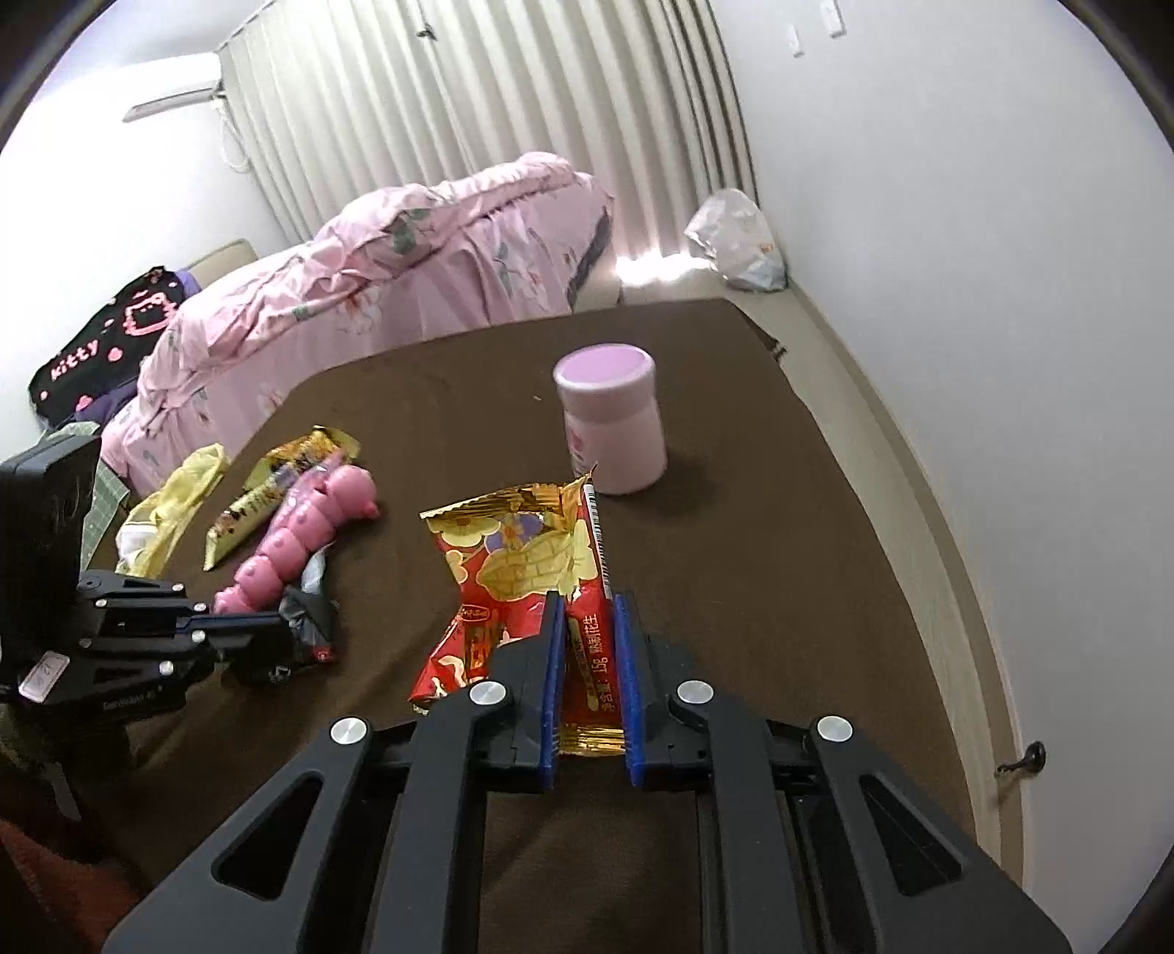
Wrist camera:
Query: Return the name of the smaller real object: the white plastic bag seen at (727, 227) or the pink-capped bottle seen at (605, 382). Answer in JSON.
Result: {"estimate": "pink-capped bottle"}
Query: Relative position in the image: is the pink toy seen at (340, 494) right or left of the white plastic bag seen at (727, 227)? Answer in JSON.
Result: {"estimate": "left"}
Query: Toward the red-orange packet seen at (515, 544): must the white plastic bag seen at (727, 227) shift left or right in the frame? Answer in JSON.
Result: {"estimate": "left"}
